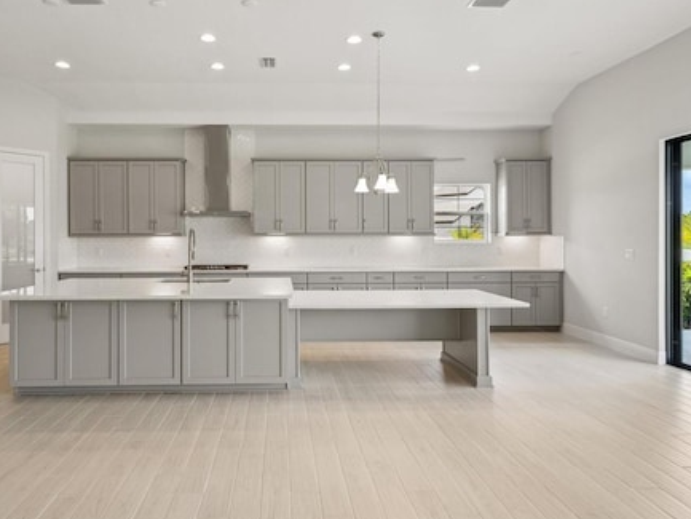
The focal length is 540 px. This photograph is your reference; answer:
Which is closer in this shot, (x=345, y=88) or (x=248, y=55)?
(x=248, y=55)

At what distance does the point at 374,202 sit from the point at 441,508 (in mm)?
5476

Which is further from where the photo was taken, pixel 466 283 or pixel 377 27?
pixel 466 283

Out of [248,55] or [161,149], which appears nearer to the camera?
[248,55]

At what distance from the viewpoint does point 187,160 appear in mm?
7617

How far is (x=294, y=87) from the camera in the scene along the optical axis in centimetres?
705

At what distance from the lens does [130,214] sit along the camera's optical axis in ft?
24.0

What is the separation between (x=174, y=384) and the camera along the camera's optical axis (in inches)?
169

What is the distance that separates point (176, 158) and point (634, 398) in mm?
5945

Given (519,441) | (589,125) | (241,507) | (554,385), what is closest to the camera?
(241,507)

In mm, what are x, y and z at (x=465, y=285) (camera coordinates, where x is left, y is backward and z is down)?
(-1618, -7702, 343)

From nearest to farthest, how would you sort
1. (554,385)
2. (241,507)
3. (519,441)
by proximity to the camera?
(241,507) < (519,441) < (554,385)

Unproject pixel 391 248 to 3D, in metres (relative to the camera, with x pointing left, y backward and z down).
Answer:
(-0.66, -8.16, -0.17)

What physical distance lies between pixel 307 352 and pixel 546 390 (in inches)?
98.8

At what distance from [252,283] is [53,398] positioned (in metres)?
1.93

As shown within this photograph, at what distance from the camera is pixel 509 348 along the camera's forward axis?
6583 mm

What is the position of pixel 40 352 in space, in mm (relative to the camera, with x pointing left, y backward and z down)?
(2448, -4145, 744)

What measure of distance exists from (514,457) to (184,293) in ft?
8.64

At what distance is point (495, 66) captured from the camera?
6.27 meters

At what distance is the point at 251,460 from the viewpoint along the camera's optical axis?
3122 mm

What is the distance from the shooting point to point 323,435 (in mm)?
3573

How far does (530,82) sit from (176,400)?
223 inches

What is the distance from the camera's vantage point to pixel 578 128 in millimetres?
7280
